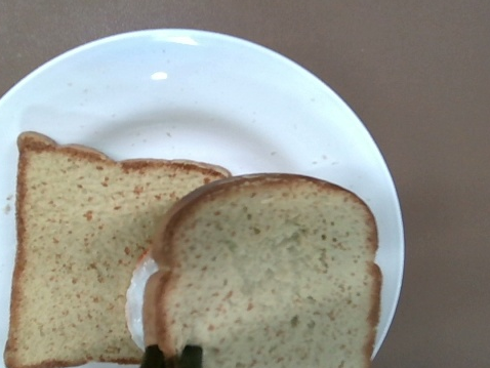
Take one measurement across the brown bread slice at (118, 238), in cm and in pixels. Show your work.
Physical size ~ 10.4 cm
Edge pixels: (111, 362), (123, 161)
Size in pixels = sqrt((123 - 111)**2 + (362 - 161)**2) = 201 px
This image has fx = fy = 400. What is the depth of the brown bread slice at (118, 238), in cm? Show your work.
Depth = focal length * physical size / size in pixels = 400 * 10.4 / 201 = 20.7 cm
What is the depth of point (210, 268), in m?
0.153
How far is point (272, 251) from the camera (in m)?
0.160
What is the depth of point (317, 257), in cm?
16.6
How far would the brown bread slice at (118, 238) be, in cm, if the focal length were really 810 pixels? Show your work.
Depth = focal length * physical size / size in pixels = 810 * 10.4 / 201 = 41.9 cm
